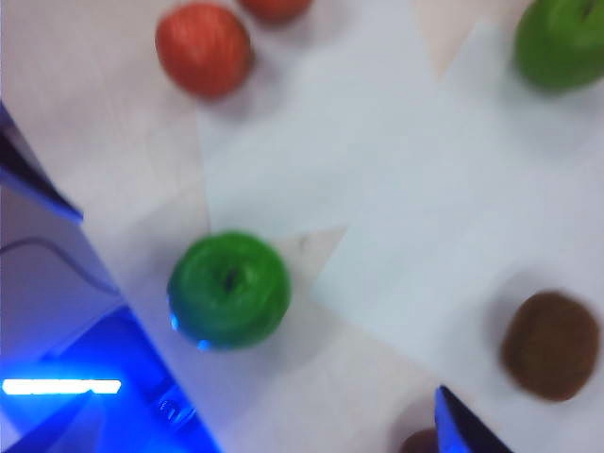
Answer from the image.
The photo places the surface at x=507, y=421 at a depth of 294mm.
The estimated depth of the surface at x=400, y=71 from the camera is 378mm.
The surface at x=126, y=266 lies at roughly 338mm from the camera.
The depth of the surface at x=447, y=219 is 337mm.
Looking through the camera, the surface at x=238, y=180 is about 355mm away.
